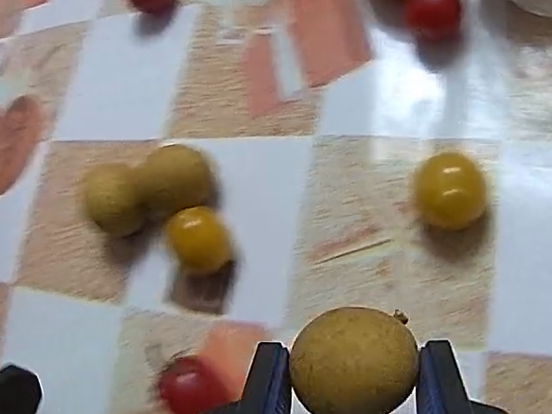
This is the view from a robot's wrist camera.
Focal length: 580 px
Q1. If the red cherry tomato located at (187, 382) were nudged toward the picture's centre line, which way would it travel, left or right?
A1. Right.

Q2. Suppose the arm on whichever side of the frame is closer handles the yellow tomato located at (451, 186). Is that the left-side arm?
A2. No.

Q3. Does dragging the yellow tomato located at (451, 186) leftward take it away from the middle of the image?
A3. No.

